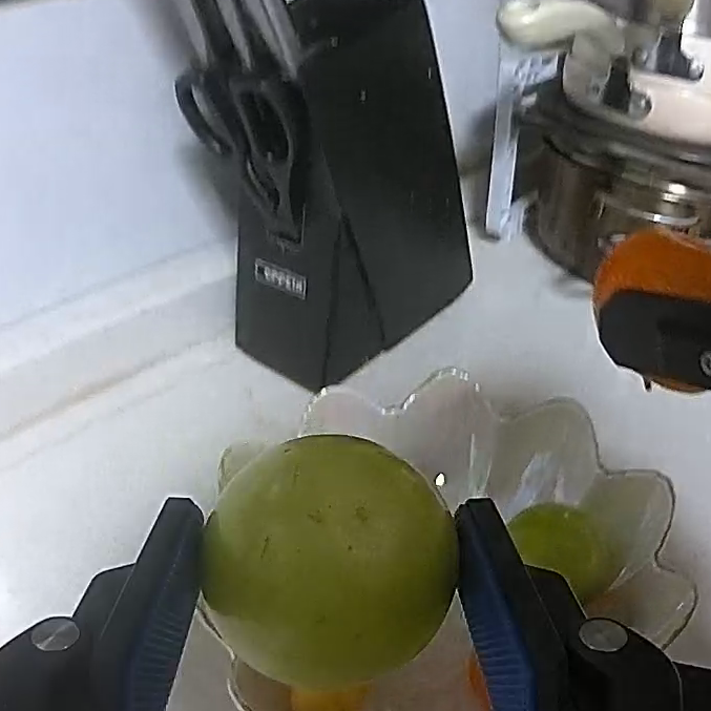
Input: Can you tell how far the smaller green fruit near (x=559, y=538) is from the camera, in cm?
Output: 23.9
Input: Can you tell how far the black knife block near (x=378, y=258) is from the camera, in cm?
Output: 38.1
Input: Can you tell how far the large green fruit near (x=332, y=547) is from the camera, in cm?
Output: 9.6
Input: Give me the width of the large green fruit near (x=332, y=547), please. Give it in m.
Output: 0.042
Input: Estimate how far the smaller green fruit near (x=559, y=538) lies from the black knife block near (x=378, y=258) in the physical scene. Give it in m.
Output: 0.201
